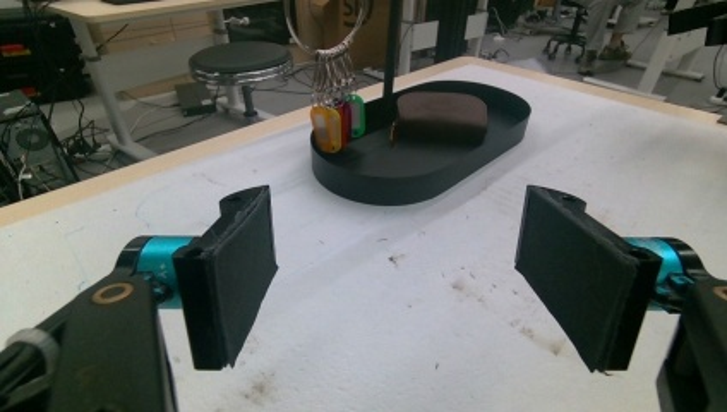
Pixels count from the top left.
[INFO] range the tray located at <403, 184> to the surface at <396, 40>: 18.9 centimeters
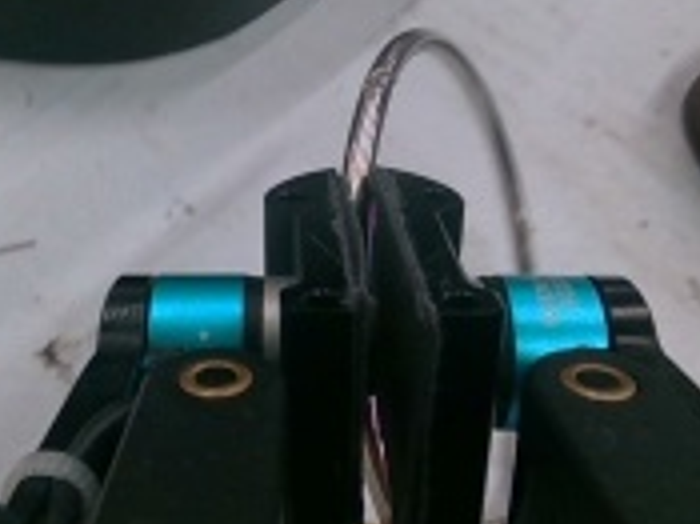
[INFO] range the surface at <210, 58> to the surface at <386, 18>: 5.2 centimeters
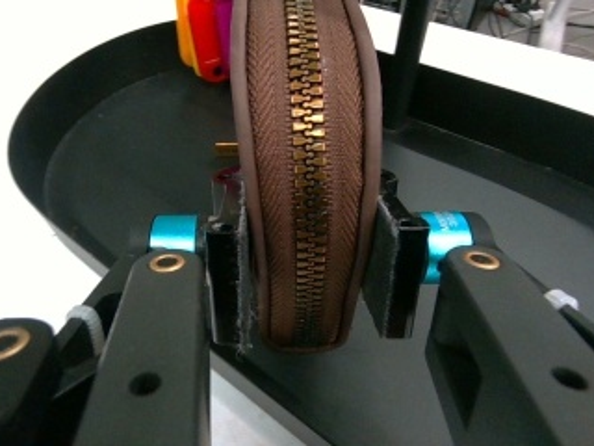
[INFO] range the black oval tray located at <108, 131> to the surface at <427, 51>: 20.8 centimeters
